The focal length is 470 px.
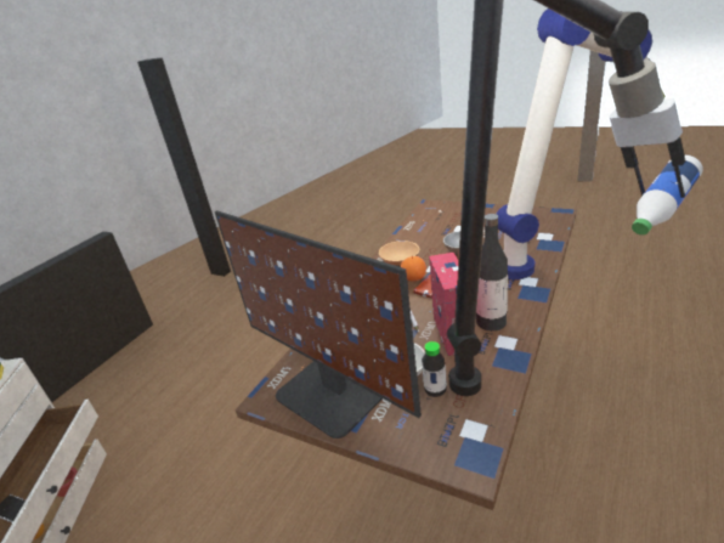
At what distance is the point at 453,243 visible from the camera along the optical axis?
158.7cm

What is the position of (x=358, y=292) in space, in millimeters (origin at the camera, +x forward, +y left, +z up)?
(812, 5, -36)

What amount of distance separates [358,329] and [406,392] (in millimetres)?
143

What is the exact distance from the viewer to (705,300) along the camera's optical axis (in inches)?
93.18

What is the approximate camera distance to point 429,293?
1.359 meters

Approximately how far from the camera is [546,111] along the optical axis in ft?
3.847

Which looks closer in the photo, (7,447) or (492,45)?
(492,45)

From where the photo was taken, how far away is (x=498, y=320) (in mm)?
1181

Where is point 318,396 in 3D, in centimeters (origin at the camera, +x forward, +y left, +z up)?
(107.2, 9.8, -28.3)

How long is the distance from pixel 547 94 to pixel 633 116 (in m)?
0.395

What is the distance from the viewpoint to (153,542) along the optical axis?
5.465 ft

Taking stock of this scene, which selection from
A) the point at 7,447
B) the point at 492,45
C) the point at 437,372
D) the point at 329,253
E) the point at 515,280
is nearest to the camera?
the point at 492,45

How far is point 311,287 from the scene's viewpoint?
2.979 feet

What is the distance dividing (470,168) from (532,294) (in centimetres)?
63.9

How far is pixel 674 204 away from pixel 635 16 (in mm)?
344

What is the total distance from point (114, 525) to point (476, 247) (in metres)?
1.730

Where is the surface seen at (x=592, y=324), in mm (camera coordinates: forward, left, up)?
(2326, -1123, -261)

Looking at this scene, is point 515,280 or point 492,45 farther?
point 515,280

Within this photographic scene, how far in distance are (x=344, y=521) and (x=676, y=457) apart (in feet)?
3.878

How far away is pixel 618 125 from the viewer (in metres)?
0.847

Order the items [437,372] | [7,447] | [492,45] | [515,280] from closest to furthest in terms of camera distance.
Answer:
[492,45] → [437,372] → [515,280] → [7,447]

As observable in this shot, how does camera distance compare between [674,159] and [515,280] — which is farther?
[515,280]

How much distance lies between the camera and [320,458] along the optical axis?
6.144 feet
